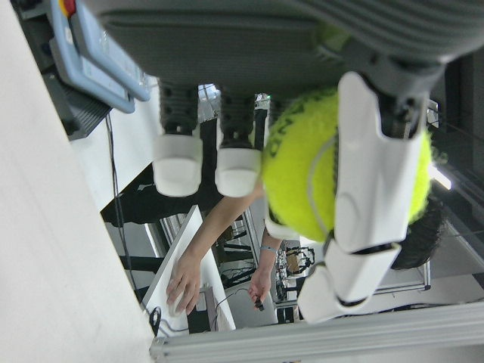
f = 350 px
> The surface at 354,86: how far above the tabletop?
13.8 inches
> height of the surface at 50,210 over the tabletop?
0.0 inches
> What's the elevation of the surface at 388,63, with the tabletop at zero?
14.0 inches
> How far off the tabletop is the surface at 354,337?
14.7 inches
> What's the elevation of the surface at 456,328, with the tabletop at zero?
21.0 inches
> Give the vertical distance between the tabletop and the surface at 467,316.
21.8 inches
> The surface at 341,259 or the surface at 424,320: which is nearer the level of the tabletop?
the surface at 341,259
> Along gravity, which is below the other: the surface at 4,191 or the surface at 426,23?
the surface at 4,191
